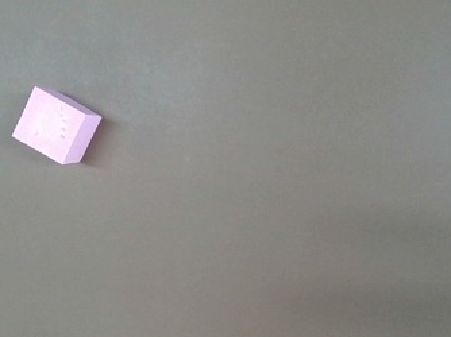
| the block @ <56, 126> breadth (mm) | 74 |
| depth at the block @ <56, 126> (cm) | 55.2 |
